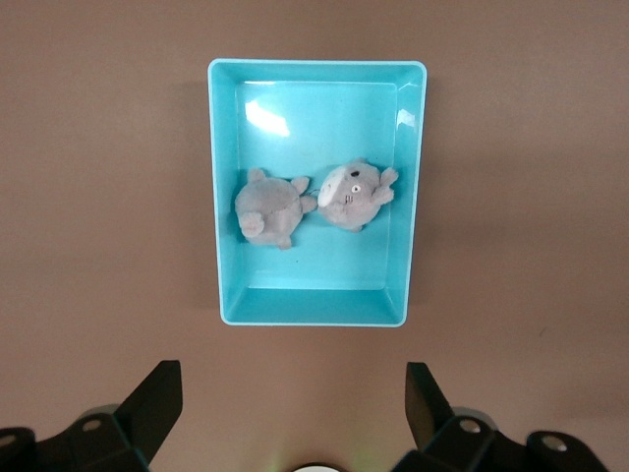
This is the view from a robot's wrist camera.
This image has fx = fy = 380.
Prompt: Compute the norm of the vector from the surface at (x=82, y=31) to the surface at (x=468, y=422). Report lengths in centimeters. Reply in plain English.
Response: Straight-line distance, the surface at (x=82, y=31) to the surface at (x=468, y=422): 61.8 cm.

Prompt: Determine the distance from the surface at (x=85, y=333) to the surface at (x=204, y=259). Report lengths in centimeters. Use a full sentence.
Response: The direct distance between the surface at (x=85, y=333) and the surface at (x=204, y=259) works out to 23.7 cm.

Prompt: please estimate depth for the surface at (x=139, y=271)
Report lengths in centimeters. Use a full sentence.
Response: Looking through the camera, the surface at (x=139, y=271) is about 58.1 cm away.

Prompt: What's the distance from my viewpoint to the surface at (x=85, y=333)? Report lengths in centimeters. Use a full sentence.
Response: The camera depth at the surface at (x=85, y=333) is 60.7 cm.

